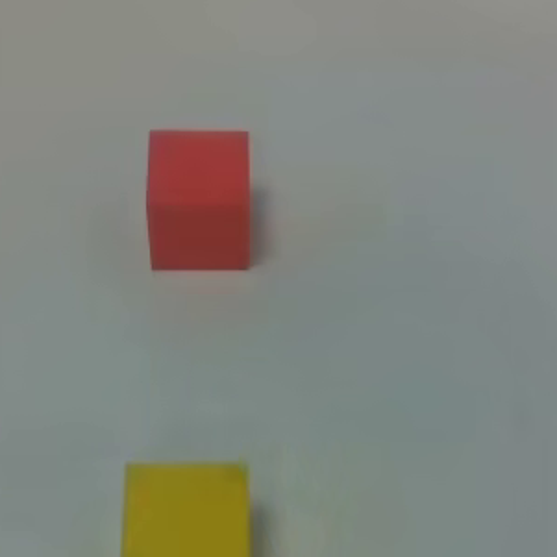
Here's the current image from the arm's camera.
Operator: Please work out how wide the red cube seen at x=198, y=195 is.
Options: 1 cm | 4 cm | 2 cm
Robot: 4 cm
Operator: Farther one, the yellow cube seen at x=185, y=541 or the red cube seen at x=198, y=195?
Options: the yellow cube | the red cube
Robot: the red cube
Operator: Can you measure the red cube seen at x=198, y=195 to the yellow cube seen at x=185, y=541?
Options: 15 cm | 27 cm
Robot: 15 cm
